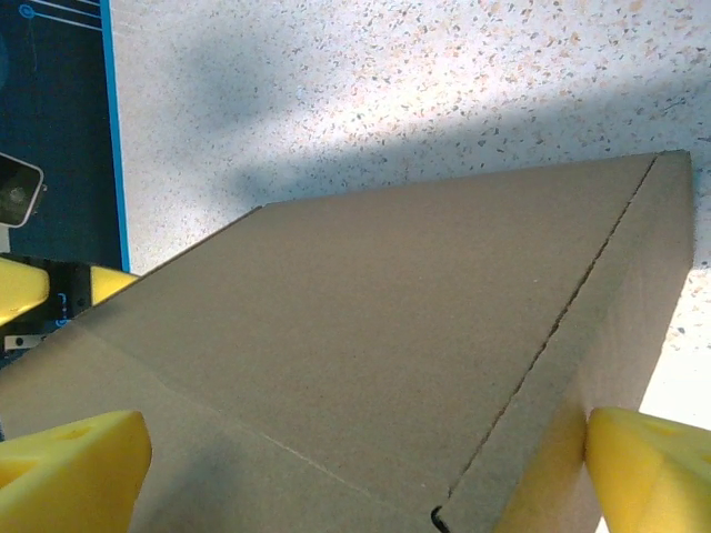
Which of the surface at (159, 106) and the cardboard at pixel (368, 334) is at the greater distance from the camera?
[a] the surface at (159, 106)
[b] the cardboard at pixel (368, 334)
a
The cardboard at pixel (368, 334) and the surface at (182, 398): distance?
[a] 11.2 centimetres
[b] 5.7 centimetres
b
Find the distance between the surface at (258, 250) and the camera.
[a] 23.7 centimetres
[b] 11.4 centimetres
a
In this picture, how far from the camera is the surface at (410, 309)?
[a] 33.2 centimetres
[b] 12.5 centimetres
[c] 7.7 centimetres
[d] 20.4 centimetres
b
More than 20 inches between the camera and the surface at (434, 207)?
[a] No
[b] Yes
a
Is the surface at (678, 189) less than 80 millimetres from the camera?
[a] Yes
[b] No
b
